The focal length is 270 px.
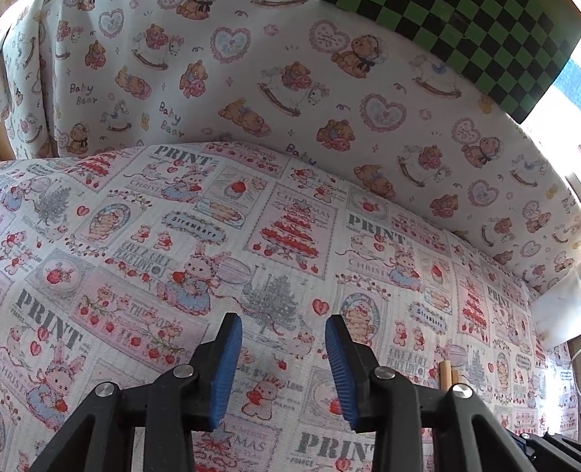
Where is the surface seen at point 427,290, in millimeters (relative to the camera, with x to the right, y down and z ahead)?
(107, 41, 187)

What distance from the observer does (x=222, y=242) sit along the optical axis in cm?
16.2

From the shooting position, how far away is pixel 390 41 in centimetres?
14.3

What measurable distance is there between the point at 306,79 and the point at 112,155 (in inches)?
6.80

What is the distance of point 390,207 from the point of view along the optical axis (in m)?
0.242

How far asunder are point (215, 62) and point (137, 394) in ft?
0.717

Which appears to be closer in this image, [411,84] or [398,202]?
[411,84]

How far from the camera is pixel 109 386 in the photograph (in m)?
0.058

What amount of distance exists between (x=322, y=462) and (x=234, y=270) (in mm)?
117

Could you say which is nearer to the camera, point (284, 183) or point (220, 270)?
point (220, 270)

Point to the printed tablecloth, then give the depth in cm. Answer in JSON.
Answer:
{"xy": [107, 244], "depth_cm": 13.6}

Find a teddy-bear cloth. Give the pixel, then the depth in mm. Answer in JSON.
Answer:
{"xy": [283, 69], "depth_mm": 177}

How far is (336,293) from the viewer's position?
16.3cm

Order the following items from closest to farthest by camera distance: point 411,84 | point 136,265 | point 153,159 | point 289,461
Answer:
point 289,461
point 136,265
point 411,84
point 153,159

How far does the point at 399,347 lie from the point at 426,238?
12.2 cm

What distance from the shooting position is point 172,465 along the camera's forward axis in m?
0.038

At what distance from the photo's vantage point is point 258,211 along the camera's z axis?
0.614ft

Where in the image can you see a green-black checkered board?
(480, 16)

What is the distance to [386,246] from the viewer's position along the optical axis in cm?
20.5

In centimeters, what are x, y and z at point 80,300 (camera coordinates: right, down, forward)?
(-11.2, 3.3, 10.9)
